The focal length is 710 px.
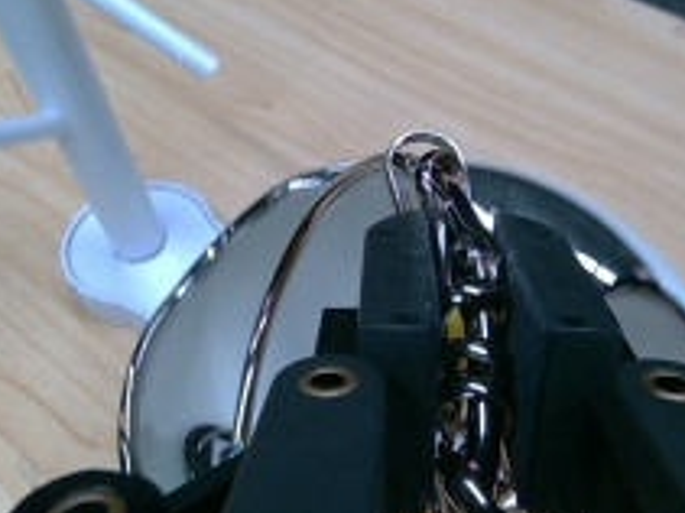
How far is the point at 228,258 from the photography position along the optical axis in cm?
17.4

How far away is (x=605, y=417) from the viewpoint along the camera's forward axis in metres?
0.073

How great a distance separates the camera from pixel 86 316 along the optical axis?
27.4 cm

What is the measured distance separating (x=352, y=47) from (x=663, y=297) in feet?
0.828

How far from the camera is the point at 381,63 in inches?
13.52

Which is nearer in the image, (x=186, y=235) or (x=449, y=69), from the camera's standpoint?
(x=186, y=235)

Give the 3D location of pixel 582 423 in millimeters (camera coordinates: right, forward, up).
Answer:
(28, 79, -19)

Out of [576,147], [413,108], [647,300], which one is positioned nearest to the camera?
[647,300]

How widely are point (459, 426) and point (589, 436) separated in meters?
0.016

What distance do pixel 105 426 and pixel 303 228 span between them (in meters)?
0.124

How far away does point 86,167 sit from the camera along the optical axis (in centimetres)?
23.1

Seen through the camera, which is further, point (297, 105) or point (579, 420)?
point (297, 105)

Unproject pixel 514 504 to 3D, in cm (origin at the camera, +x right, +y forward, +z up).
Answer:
(2.1, 8.5, -3.0)

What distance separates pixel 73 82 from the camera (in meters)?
0.205

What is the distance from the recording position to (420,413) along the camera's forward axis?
80mm

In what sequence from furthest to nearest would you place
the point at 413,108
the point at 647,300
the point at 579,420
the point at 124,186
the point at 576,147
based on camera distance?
the point at 413,108
the point at 576,147
the point at 124,186
the point at 647,300
the point at 579,420

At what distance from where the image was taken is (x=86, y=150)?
0.739 ft

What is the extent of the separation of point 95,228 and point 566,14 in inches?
9.88

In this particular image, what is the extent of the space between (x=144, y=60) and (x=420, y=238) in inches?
11.43

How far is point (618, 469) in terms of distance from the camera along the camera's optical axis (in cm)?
7.1

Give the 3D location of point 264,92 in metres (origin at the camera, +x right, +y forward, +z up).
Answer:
(-0.036, 0.338, 0.078)

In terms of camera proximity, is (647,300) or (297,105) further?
(297,105)

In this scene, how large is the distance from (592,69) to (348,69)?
117 millimetres
